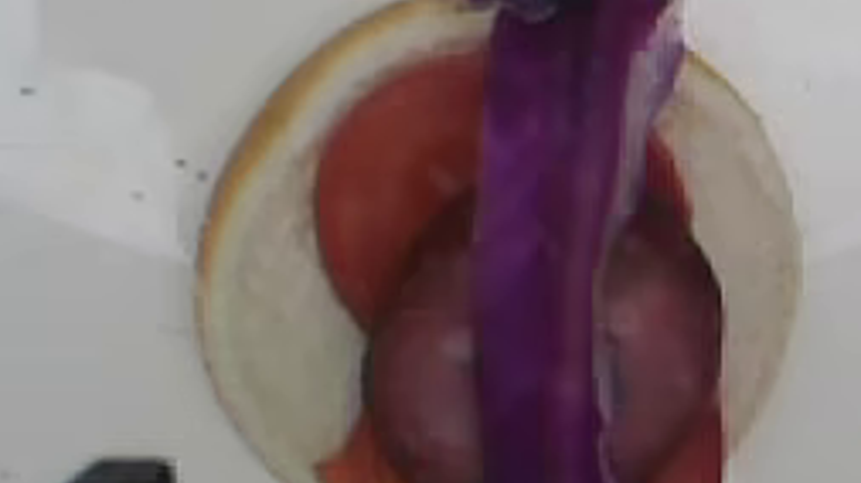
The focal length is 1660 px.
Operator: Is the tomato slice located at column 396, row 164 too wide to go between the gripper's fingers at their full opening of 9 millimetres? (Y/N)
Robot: Y.
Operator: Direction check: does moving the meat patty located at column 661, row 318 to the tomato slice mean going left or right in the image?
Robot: Left.
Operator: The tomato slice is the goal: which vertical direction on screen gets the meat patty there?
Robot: Up.
